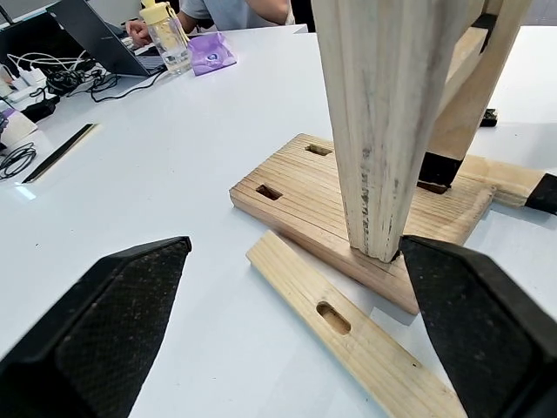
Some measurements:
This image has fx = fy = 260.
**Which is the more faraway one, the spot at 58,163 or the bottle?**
The bottle

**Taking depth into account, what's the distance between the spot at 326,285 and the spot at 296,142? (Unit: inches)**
7.7 in

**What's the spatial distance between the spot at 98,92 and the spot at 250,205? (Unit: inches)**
33.9 in

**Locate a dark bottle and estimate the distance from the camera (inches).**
Not found

